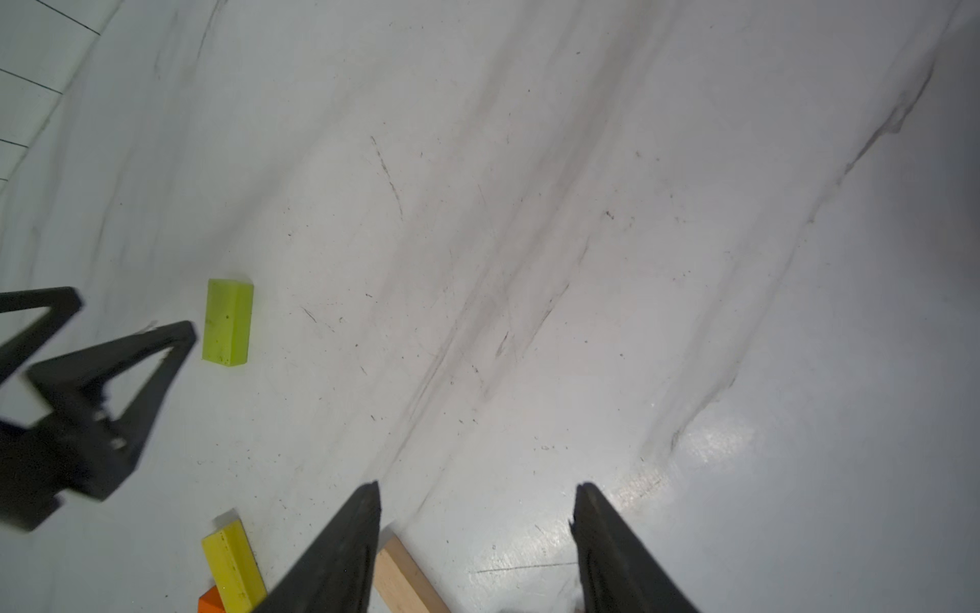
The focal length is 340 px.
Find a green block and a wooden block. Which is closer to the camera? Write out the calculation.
Green block: at (229, 295), depth ≈ 25.8 cm
Wooden block: at (403, 586), depth ≈ 22.2 cm
Depths: 22.2 < 25.8
Closer: wooden block
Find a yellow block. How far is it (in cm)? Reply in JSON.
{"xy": [229, 556], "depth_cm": 26.4}
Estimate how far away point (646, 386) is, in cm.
19.2
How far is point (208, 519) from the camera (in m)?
0.287
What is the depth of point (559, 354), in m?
0.205
